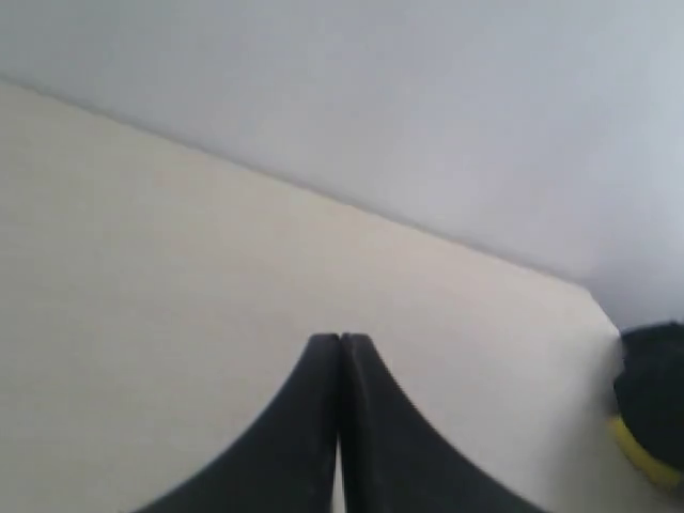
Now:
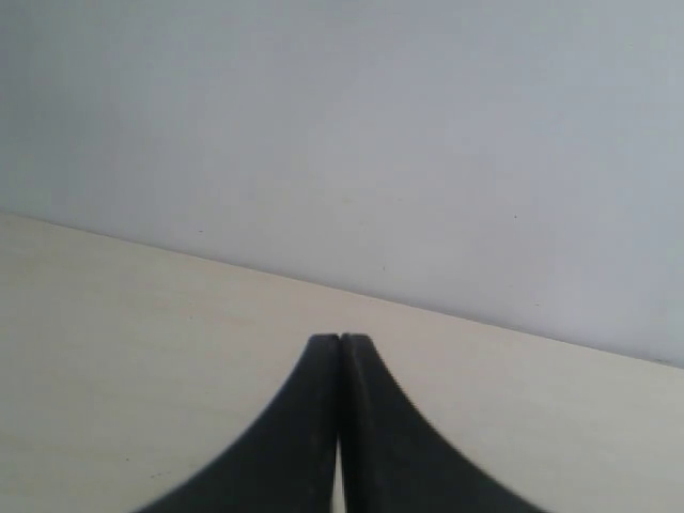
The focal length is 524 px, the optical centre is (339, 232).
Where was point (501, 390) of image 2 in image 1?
[331, 268]
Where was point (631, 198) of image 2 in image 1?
[492, 99]
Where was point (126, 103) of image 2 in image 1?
out of view
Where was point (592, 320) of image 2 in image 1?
[431, 204]
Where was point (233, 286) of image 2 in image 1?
[57, 128]
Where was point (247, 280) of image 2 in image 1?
[76, 122]
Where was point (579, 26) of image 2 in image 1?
out of view
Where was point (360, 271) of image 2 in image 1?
[214, 129]
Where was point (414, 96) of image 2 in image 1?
out of view
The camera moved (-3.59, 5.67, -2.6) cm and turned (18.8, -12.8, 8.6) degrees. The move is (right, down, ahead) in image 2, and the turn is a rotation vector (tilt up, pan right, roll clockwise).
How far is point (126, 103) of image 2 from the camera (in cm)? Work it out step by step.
In image 1: out of view, so can't triangulate
Depth ≈ 61.4 cm
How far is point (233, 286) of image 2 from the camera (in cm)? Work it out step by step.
In image 1: (57, 128)
Lens distortion: small
Without the rotation = (57, 128) rotated by (-18.8, 12.8, -8.6) degrees = (195, 335)
Shift in y = 335 - 286 = 49 px
Pixels from centre = 335 - 232 = 103 px
Depth = (focal length × move down - pixels from centre × move ahead) / shift = (524 × 5.67 - 103 × (-2.6)) / 49 = (2971.08 - (-267.8)) / 49 = 3238.88 / 49 = 66.1 cm
